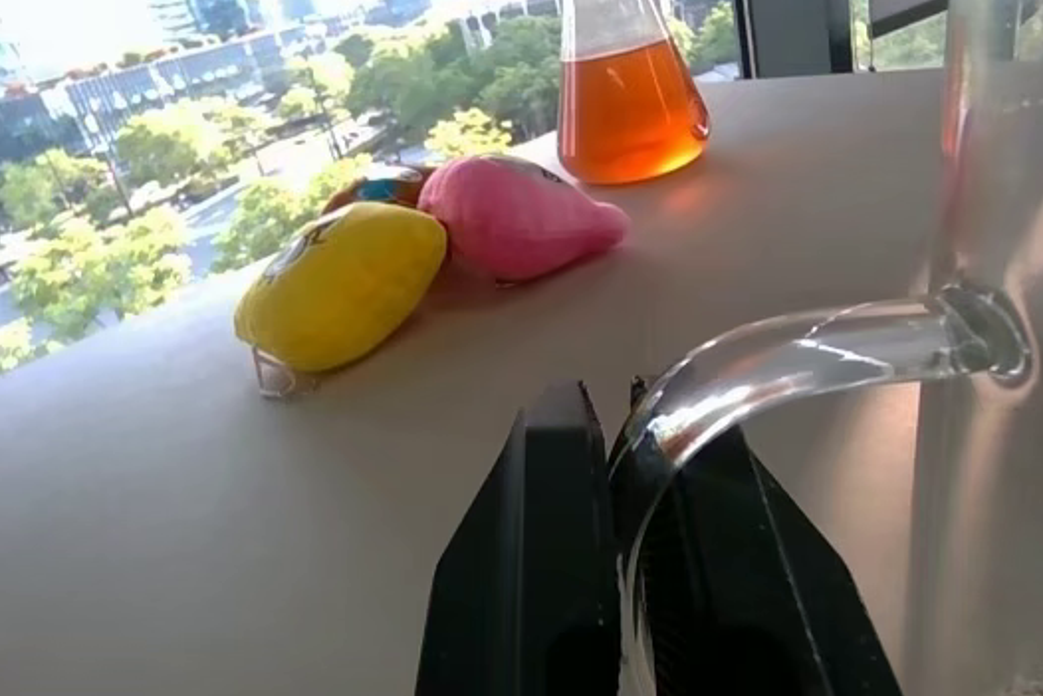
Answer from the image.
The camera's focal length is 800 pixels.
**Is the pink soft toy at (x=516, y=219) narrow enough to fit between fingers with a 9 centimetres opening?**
Yes.

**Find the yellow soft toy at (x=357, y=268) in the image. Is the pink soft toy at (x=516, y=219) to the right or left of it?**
Right.

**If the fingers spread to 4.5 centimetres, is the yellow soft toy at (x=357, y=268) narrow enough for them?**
No.

